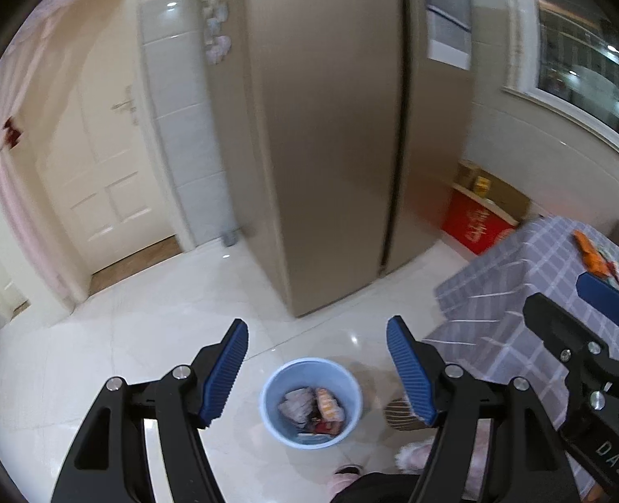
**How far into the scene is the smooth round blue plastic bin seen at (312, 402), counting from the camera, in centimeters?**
67.0cm

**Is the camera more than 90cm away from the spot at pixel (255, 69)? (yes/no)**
No

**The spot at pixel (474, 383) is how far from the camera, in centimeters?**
6.0cm

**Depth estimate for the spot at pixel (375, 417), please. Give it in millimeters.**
671mm

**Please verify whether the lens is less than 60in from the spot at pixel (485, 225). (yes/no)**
Yes

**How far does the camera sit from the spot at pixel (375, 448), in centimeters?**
58.4cm

